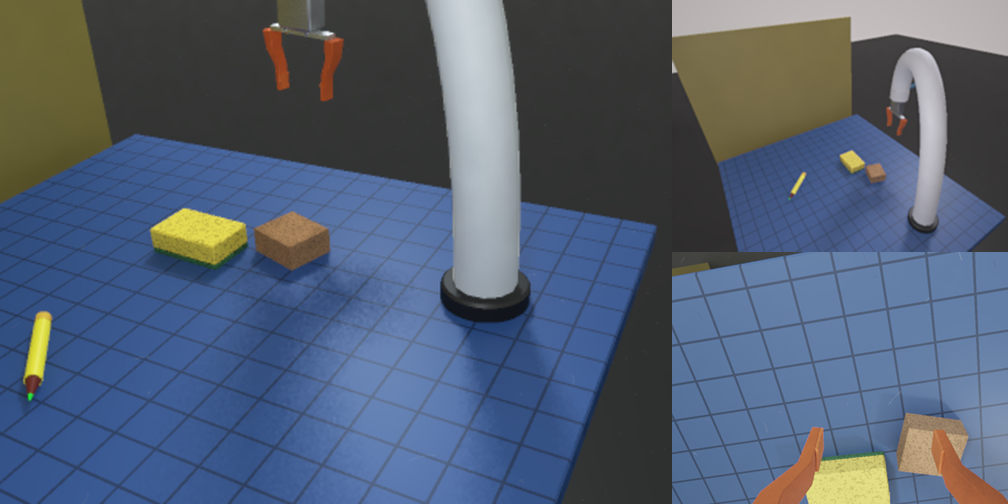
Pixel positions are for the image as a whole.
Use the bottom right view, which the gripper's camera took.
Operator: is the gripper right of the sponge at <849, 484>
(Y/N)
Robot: Y.
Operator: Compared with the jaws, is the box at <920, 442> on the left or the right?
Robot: Right.
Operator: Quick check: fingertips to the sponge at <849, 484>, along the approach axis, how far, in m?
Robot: 0.121 metres.
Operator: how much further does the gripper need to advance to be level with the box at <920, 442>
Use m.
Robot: 0.118 metres.
